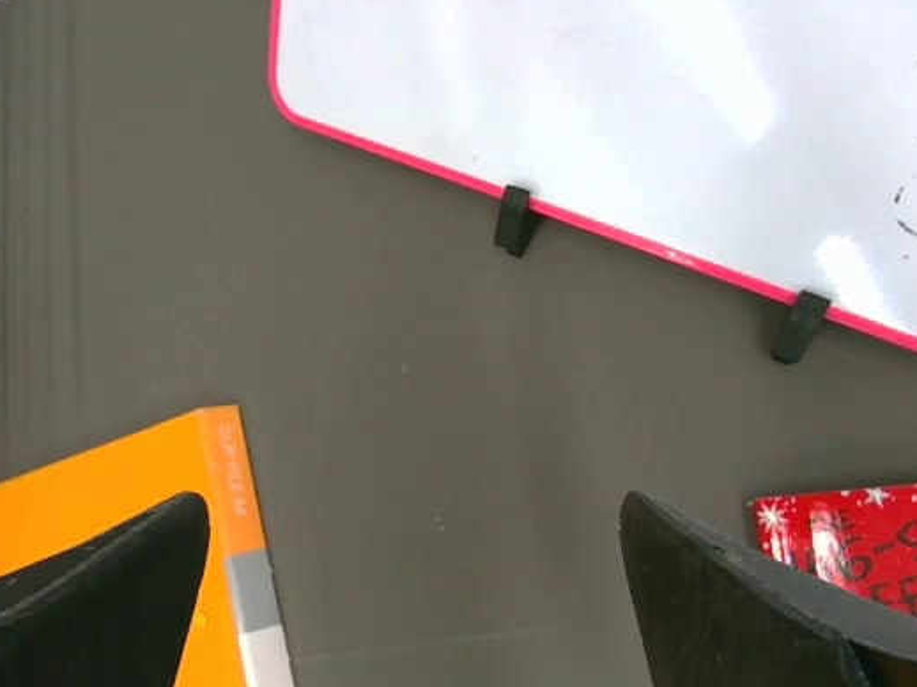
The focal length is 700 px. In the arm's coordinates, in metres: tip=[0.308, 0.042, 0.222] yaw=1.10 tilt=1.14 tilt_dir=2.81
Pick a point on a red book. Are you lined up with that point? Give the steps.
Red book: at (912, 548)
Spot straight below the gripper: (544, 549)
Error right in the image ~ 0.152 m
Error up in the image ~ -0.003 m
Image right, in the arm's axes = (cos(yaw), sin(yaw)) = (cos(1.10), sin(1.10)) = (0.454, 0.891)
Image up, in the arm's axes = (-sin(yaw), cos(yaw)) = (-0.891, 0.454)
Move = error right * image right + error up * image up = 0.152 * (0.454, 0.891) + (-0.003) * (-0.891, 0.454) = (0.072, 0.134) m
Goal = tip + move = (0.308, 0.042) + (0.072, 0.134) = (0.380, 0.176) m
Length of the move = sqrt(0.072**2 + 0.134**2) = 0.152 m
Lined up (within 0.02 m)? 0.152 >= 0.02, so no
